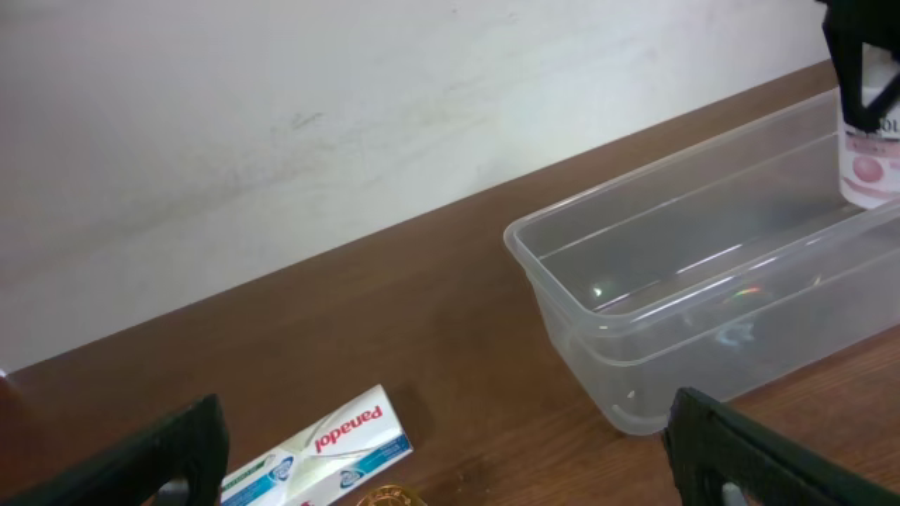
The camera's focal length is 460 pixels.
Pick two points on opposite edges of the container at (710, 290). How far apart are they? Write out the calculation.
Real span ≈ 15.0 cm
Edge pixels: (673, 156), (771, 380)
Span in the image = sqrt((771 - 673)^2 + (380 - 156)^2) = 244 px
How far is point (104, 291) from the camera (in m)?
0.59
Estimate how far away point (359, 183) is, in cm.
59.7
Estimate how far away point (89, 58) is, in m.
0.48
